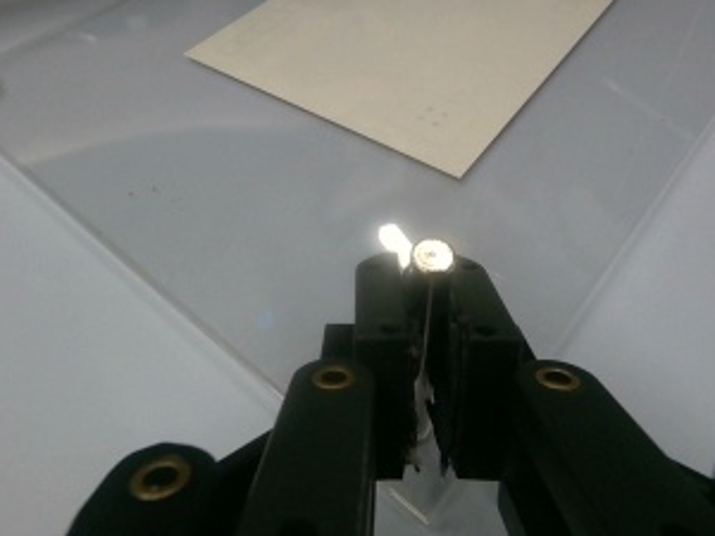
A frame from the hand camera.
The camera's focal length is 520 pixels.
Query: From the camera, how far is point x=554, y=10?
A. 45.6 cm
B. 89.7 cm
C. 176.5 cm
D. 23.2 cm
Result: D
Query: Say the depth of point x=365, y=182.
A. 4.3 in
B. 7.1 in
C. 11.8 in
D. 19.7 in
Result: B
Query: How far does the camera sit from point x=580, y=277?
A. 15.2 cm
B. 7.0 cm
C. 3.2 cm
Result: A
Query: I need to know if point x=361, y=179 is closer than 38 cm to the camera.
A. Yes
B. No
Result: A
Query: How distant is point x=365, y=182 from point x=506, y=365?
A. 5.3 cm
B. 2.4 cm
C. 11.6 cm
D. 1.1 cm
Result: C
